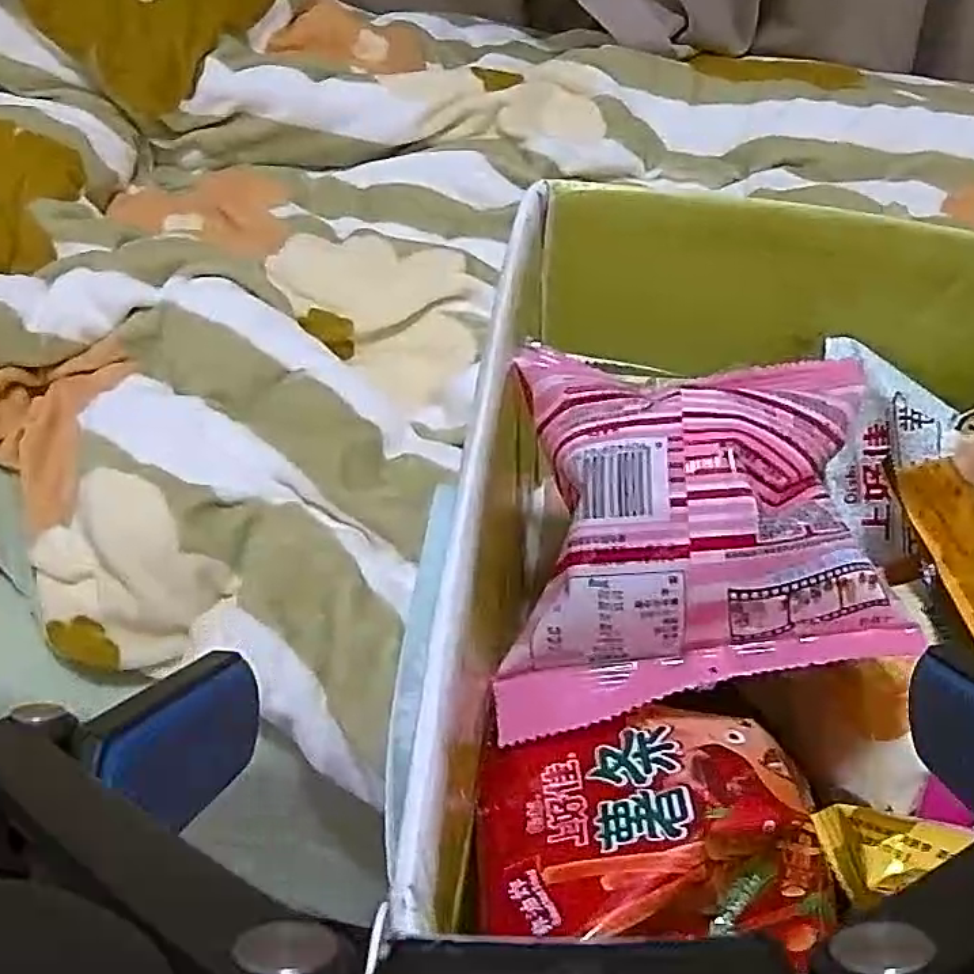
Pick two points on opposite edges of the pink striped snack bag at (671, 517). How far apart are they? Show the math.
Physical size ≈ 8.4 cm
Opposite edges: (642, 385), (709, 685)
Size in pixels = √((709 - 642)² + (685 - 385)²) = 307 px
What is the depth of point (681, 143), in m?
1.086
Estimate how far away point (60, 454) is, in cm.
62.5
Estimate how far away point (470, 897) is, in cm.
22.1
